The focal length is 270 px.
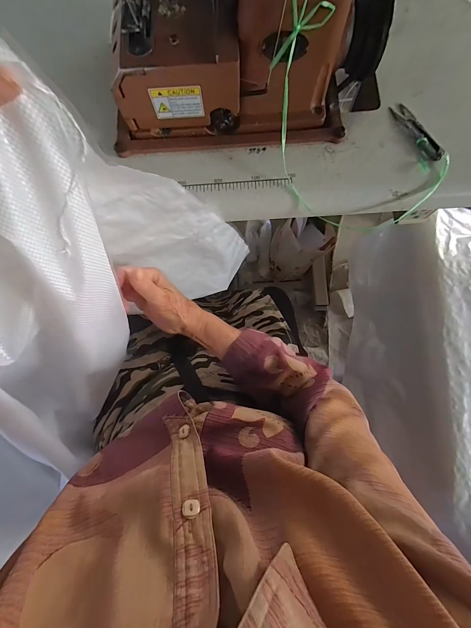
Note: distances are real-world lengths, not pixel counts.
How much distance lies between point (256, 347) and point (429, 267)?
482mm

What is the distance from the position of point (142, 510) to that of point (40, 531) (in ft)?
0.26

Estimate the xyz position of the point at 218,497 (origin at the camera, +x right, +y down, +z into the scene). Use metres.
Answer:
(-0.014, 0.152, 0.223)

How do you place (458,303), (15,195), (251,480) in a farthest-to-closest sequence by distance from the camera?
(458,303), (251,480), (15,195)

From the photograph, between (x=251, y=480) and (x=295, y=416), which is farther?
(x=295, y=416)

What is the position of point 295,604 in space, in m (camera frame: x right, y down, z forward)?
(0.034, 0.164, 0.151)

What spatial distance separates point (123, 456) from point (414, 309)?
0.64 meters

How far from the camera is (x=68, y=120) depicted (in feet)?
0.55

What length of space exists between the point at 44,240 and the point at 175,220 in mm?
159

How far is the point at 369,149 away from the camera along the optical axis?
0.37 meters

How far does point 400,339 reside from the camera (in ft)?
2.06

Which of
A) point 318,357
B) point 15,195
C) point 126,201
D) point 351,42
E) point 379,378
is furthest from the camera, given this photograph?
point 318,357

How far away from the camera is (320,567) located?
0.17m

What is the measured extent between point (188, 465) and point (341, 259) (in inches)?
39.84

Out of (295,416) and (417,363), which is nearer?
(295,416)

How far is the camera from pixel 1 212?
180 millimetres

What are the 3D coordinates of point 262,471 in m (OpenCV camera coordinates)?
(0.023, 0.137, 0.233)

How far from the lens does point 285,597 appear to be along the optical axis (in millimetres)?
148

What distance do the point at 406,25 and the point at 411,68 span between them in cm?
7.2

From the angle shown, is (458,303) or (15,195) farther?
(458,303)

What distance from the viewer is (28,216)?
190 millimetres

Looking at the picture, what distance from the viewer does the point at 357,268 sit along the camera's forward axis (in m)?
0.76

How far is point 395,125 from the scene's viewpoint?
380 mm
